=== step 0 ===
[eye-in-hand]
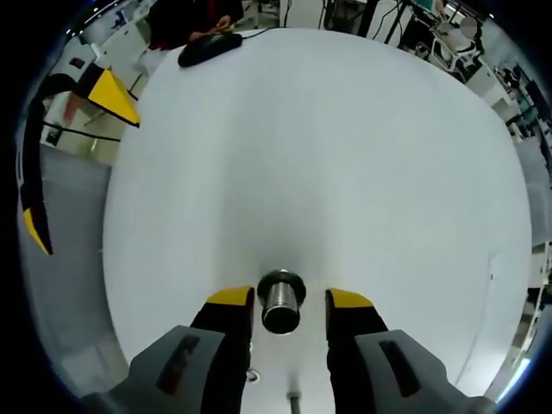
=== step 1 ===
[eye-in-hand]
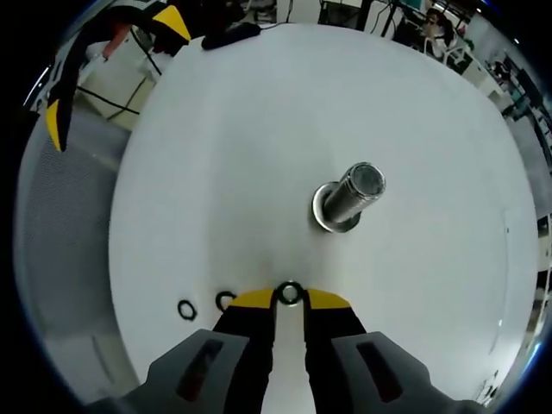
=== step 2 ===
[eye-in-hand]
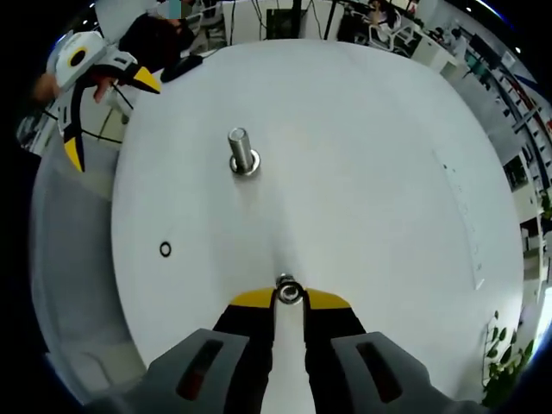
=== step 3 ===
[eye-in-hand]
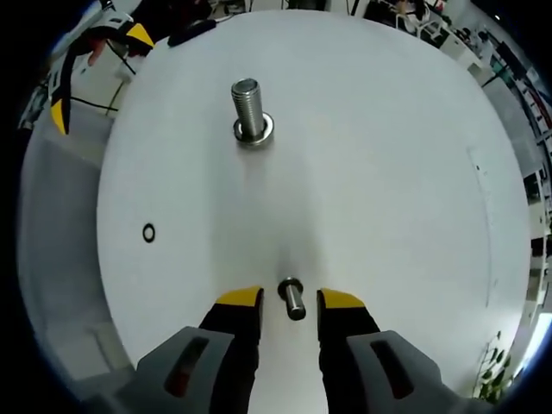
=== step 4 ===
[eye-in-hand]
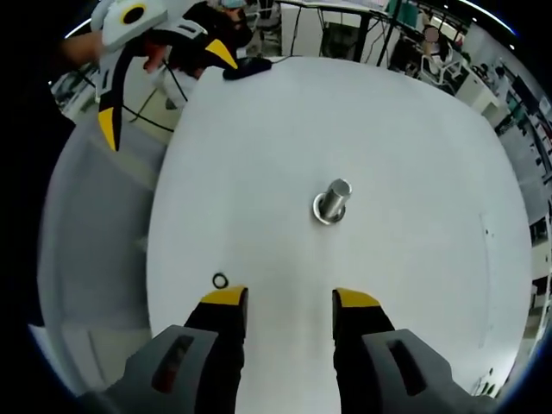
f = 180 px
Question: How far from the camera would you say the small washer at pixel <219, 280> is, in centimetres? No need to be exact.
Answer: ~18 cm

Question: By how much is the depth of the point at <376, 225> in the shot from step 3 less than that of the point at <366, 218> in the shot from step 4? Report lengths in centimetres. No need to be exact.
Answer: 5 cm

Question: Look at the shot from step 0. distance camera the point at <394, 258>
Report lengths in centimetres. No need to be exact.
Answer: ~15 cm

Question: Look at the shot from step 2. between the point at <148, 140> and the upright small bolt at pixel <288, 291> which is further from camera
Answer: the point at <148, 140>

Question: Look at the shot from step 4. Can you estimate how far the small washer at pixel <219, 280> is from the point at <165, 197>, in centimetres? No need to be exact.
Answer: ~14 cm

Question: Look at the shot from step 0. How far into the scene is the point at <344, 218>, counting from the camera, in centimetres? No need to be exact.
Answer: ~15 cm

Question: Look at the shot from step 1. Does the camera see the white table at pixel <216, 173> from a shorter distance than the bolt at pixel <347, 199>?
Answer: no

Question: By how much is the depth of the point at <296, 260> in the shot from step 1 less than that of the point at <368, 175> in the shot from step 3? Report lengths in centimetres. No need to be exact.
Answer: 3 cm

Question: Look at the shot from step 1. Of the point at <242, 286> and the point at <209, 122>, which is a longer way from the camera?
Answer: the point at <209, 122>

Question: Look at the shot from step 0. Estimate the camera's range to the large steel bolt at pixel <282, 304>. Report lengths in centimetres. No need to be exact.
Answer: ~8 cm

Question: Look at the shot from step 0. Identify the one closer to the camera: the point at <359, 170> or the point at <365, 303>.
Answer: the point at <365, 303>

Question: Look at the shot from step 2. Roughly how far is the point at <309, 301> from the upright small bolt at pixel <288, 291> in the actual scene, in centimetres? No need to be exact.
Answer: ~3 cm

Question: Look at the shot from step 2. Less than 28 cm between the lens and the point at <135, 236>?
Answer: yes

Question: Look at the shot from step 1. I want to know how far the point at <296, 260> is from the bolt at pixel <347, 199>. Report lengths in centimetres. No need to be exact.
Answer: ~6 cm

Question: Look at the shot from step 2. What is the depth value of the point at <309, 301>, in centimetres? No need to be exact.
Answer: ~9 cm

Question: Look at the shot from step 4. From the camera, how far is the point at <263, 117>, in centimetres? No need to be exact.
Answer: ~25 cm

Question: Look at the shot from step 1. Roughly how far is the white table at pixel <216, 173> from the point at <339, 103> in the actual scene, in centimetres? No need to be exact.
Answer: ~14 cm

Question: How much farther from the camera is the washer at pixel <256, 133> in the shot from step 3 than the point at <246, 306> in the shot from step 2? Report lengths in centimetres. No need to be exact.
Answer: 6 cm

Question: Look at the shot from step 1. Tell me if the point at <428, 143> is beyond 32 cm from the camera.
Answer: no

